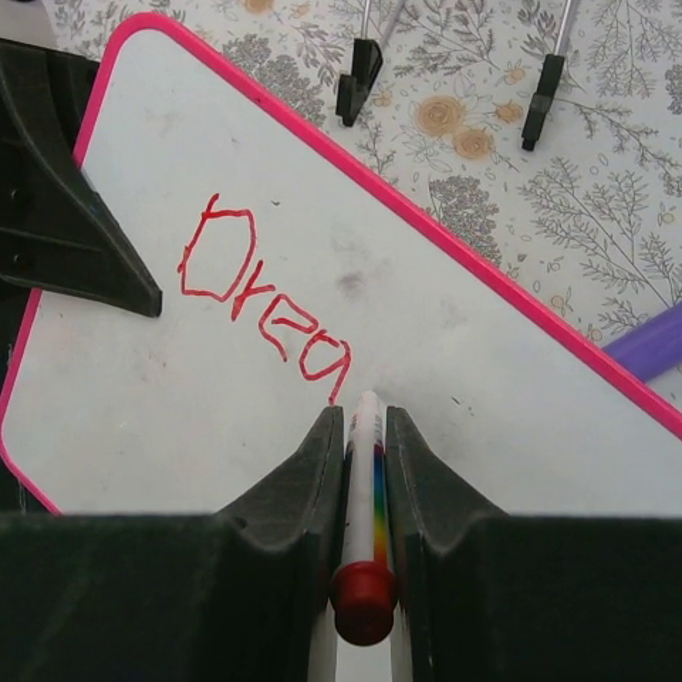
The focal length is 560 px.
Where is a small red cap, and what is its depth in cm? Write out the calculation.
Position in the image: (364, 590)
Edge pixels: (363, 561), (363, 645)
Apparent size = 645 - 561 = 84 px
True size: about 1.2 cm
Distance = focal length * true size / apparent size = 560 * 1.2 / 84 = 8.0 cm
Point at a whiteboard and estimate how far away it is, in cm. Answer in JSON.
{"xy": [131, 412], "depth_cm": 26.7}
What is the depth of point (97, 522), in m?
0.034
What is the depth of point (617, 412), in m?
0.177
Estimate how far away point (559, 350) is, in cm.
18.0
